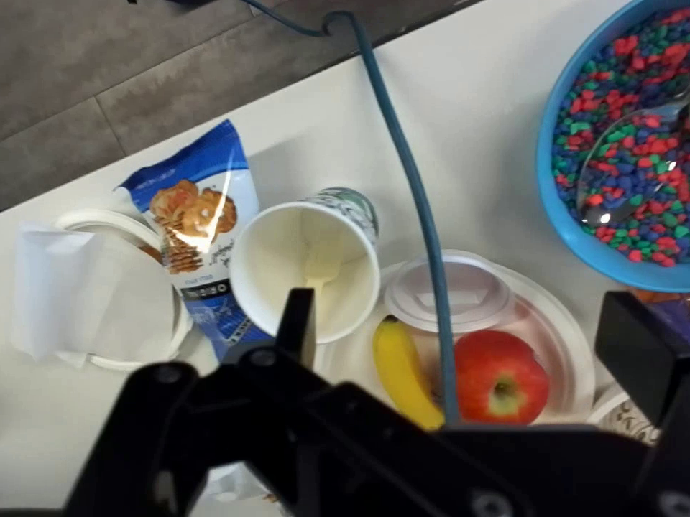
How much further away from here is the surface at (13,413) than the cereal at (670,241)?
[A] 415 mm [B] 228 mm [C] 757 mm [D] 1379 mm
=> [B] 228 mm
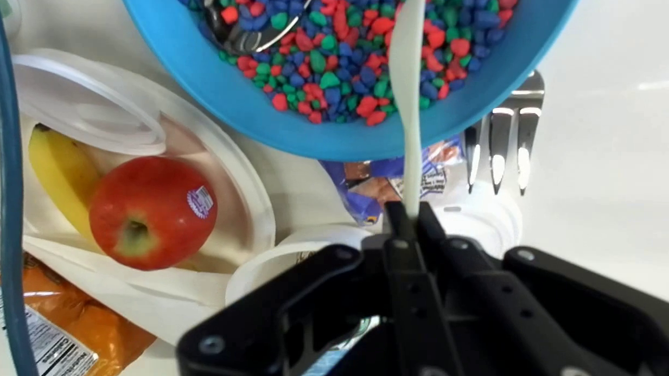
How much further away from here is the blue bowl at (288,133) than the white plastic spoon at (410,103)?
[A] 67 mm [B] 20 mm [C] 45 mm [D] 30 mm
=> [C] 45 mm
